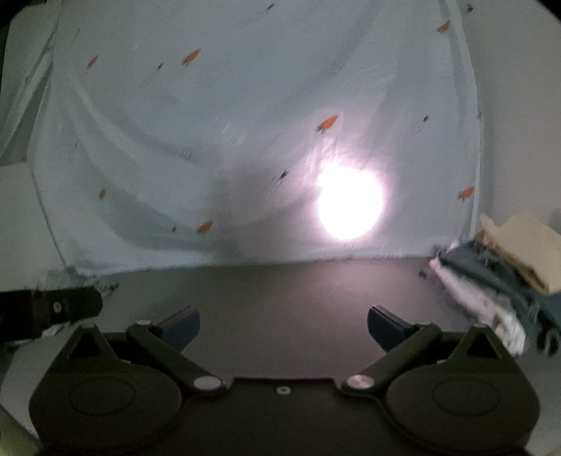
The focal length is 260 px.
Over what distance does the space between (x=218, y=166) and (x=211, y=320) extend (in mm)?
431

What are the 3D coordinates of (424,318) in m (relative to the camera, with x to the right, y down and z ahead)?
(0.296, 0.162, 0.490)

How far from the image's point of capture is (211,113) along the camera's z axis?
669mm

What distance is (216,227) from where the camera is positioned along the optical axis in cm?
79.5

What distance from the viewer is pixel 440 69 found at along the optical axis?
1.820 ft

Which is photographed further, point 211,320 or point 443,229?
point 443,229

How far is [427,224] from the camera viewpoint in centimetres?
73.8

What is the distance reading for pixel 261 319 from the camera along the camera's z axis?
22.39 inches

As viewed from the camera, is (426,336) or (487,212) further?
(487,212)

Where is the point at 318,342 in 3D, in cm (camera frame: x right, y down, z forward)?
(6.2, 19.1, 47.8)

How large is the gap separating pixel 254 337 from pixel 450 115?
81.2 cm

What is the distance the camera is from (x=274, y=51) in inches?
23.31

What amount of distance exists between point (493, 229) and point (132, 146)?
1013mm

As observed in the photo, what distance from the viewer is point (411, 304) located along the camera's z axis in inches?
21.54

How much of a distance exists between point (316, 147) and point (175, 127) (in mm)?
430

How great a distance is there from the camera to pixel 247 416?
4.5 centimetres

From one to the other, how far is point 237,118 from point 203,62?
22.0cm

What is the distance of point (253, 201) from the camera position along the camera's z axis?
756 mm

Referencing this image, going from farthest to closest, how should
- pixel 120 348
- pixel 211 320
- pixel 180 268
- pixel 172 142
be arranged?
pixel 180 268, pixel 172 142, pixel 211 320, pixel 120 348

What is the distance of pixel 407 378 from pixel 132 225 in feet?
3.13

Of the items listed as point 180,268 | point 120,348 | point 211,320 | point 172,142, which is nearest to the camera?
point 120,348

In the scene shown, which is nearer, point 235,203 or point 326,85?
point 326,85

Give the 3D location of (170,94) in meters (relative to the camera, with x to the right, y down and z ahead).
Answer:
(-0.358, -0.456, 0.650)
